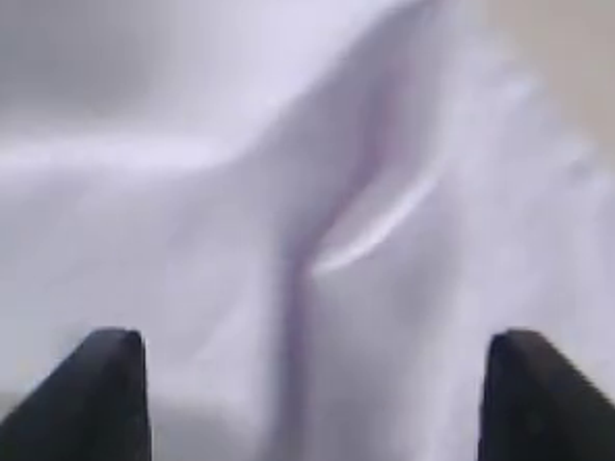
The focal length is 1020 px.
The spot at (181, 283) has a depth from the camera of twenty centimetres.
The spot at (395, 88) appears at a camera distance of twenty-two centimetres.
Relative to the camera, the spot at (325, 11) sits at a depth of twenty-two centimetres.
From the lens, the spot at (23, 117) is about nineteen centimetres away.
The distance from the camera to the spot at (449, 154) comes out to twenty-three centimetres.
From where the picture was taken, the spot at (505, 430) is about eleven centimetres away.
